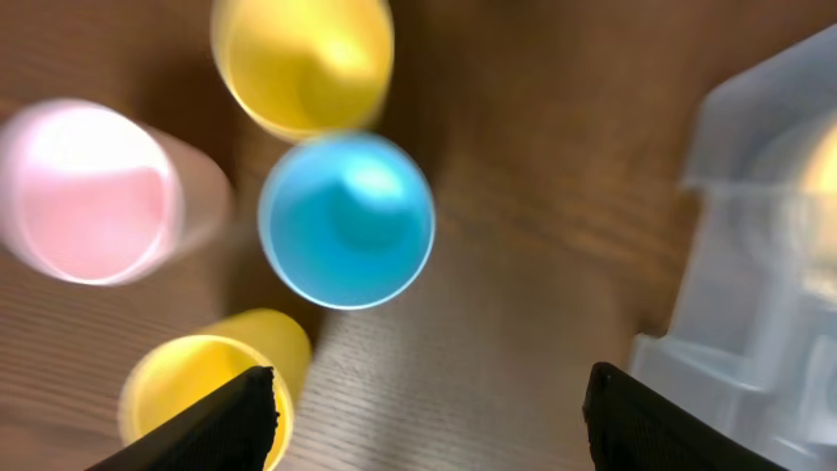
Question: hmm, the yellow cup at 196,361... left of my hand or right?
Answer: Left.

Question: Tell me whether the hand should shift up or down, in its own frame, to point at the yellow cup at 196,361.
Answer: Down.

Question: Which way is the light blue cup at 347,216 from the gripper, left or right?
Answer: Left.

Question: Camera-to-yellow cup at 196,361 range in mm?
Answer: 228 millimeters.

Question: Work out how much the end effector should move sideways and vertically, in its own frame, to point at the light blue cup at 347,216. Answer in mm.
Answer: Left: 46 millimeters; down: 34 millimeters.

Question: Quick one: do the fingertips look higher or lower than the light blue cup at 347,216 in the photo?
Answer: Lower.

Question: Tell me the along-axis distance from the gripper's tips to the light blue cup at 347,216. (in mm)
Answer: 175 millimeters.

